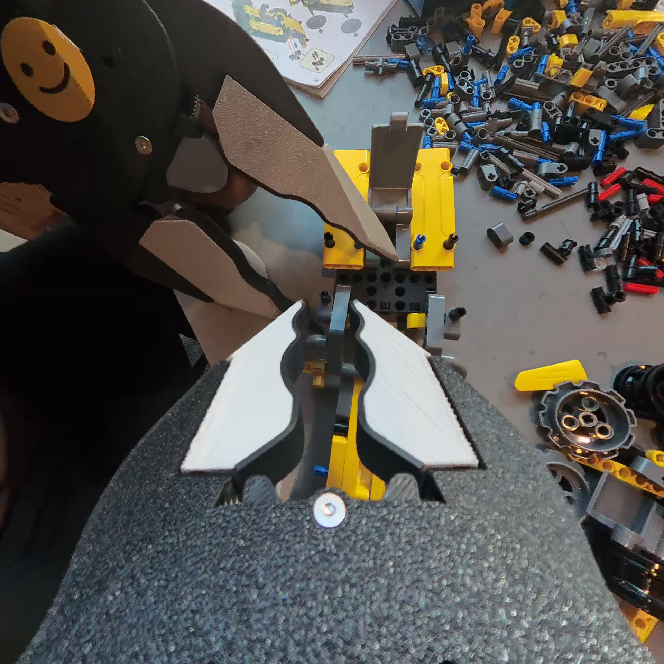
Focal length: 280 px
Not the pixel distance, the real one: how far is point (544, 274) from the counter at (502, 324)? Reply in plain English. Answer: Best guess: 4.3 centimeters.
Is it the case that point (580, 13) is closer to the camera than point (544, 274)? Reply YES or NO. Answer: NO
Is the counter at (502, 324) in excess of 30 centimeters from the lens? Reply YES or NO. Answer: NO
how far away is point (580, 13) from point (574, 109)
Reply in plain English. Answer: roughly 8.9 centimeters
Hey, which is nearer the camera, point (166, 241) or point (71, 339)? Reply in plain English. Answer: Point (166, 241), by the look of it.
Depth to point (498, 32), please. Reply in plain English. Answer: Depth: 21.1 centimeters.
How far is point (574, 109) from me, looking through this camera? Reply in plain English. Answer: Maybe 18.7 centimeters.
